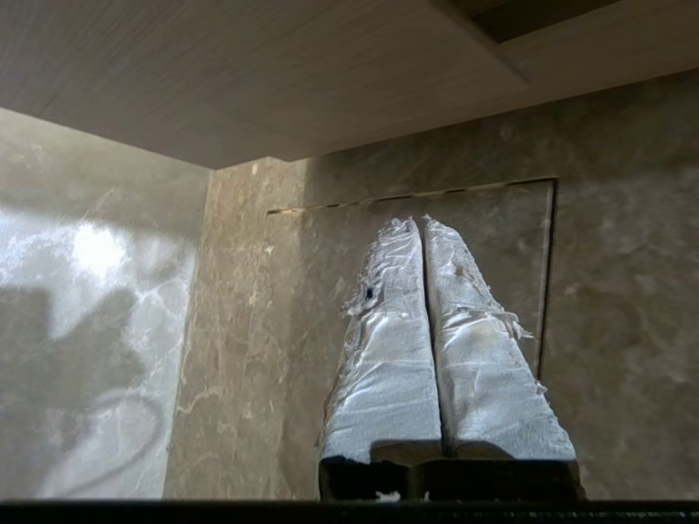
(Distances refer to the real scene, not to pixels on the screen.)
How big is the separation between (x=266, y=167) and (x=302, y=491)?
32.2 cm

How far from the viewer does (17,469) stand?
43.3cm

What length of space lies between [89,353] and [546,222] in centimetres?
44.0

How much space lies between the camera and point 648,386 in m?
0.237

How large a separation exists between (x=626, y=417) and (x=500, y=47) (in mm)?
206

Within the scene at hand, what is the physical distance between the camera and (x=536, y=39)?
0.227 m

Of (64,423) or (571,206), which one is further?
(64,423)

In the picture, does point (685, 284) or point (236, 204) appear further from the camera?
point (236, 204)

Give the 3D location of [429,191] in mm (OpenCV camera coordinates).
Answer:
(64, -55, 362)

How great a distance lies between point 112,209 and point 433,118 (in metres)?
0.358

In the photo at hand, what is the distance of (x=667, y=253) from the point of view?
24.1 cm

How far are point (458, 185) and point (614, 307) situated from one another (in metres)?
0.139

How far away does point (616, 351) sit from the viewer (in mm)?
251

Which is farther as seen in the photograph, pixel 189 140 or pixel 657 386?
pixel 189 140

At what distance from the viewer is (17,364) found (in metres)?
0.441

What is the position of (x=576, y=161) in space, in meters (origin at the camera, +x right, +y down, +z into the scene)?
(0.143, -0.063, 0.285)

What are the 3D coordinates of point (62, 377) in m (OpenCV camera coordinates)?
(-0.270, 0.110, 0.463)

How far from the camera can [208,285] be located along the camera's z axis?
0.547m

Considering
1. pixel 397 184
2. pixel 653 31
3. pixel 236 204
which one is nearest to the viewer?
pixel 653 31

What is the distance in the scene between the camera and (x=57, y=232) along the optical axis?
471 millimetres

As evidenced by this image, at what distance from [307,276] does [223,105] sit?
173 mm

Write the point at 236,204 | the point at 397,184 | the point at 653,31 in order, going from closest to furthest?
1. the point at 653,31
2. the point at 397,184
3. the point at 236,204

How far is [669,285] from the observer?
9.36 inches
